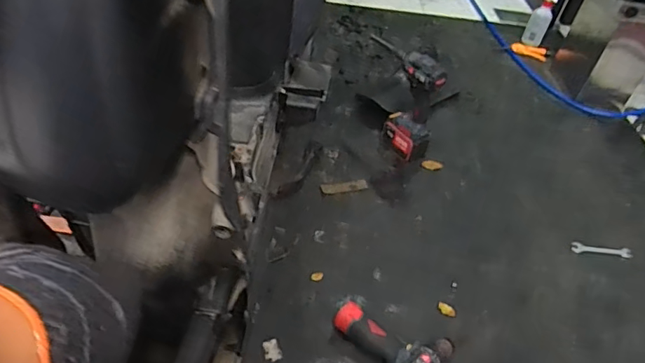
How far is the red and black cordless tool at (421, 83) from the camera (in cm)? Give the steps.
Opposite edges: (390, 42), (407, 161)
Actual span across the line of sight ≈ 31.0 cm
Span in the image = sqrt((407 - 390)^2 + (161 - 42)^2) = 120 px
Focal length ≈ 500 px
Depth = focal length * actual span / span in the image = 500 * 31.0 / 120 = 129.2 cm
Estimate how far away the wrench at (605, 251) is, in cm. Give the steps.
Opposite edges: (570, 247), (632, 254)
Actual span across the line of sight ≈ 14.4 cm
Span in the image = sqrt((632 - 570)^2 + (254 - 247)^2) = 62 px
Depth = focal length * actual span / span in the image = 500 * 14.4 / 62 = 116.1 cm
